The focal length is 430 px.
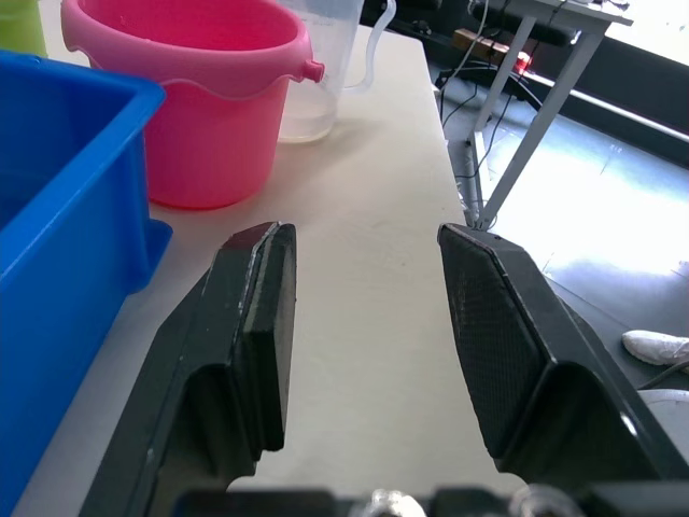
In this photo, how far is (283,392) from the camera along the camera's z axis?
0.07 m

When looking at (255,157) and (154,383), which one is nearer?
(154,383)

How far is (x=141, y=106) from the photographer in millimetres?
149

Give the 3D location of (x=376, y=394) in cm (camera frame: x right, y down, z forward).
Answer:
(1.6, 6.0, 17.9)

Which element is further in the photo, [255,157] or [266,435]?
[255,157]

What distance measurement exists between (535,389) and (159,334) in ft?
0.17

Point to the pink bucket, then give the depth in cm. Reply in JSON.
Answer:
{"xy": [194, 97], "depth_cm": 19.1}

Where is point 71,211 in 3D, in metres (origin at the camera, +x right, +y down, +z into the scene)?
(-0.075, -0.012, 0.117)

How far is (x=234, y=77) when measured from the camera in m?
0.19

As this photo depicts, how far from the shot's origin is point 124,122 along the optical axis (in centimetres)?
14.0

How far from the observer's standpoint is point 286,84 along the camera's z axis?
0.740ft

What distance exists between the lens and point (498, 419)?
0.213 ft

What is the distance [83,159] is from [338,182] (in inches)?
7.47

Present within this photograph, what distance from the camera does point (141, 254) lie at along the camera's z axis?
0.18 meters

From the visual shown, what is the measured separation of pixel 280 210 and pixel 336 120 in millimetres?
142

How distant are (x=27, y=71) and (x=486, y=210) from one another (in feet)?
3.92

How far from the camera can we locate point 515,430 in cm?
6.1

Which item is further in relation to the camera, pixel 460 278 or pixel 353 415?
pixel 353 415
